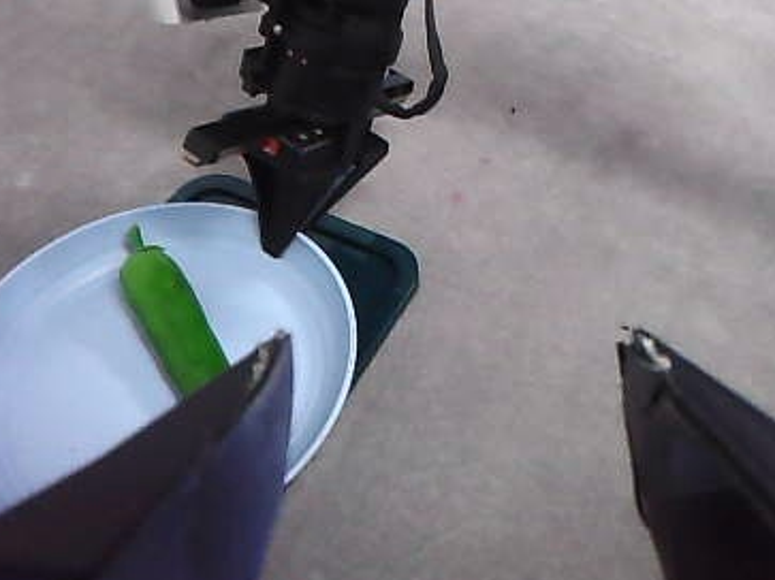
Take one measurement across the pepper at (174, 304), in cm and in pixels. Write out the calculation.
Actual size ≈ 3.1 cm
Edges: (138, 323), (195, 294)
Apparent size = √((195 - 138)² + (323 - 294)²) = 64 px
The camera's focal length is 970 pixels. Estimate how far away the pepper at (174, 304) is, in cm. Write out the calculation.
Distance = focal length × actual size / apparent size = 970 × 3.1 / 64 = 47.0 cm
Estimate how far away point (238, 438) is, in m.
0.11
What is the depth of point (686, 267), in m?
0.56
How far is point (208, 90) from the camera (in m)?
0.66
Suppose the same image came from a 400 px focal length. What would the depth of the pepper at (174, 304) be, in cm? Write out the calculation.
Distance = focal length × actual size / apparent size = 400 × 3.1 / 64 = 19.4 cm
